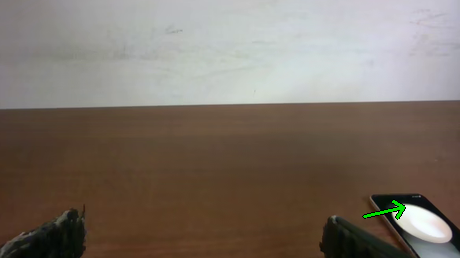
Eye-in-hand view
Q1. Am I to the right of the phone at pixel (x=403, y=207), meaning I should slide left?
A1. no

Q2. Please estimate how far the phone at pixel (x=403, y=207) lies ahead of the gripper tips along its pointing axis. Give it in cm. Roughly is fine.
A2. The phone at pixel (x=403, y=207): 18 centimetres.

